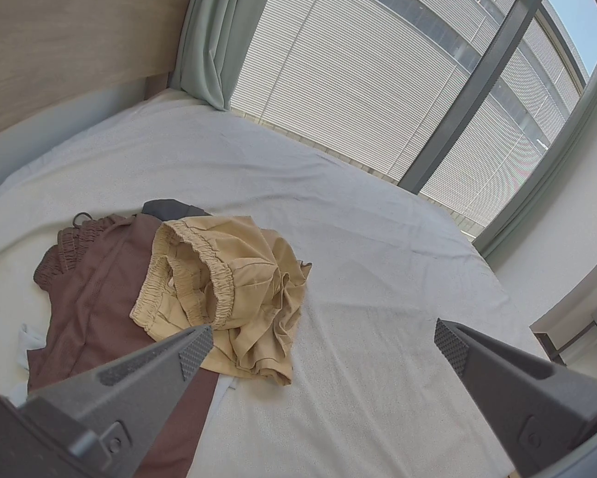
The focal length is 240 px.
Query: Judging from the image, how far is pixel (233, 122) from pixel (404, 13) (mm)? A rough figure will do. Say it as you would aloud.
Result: one thousand ninety-three millimetres
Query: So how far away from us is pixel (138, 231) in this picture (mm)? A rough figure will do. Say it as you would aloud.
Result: three hundred fifty-two millimetres
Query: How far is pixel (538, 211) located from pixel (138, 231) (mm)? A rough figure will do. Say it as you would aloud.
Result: two thousand five hundred nine millimetres
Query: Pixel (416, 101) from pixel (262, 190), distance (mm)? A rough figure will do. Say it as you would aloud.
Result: one thousand one hundred eighty-five millimetres
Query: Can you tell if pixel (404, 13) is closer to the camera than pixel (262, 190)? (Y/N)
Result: N
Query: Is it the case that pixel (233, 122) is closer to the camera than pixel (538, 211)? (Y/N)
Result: Y
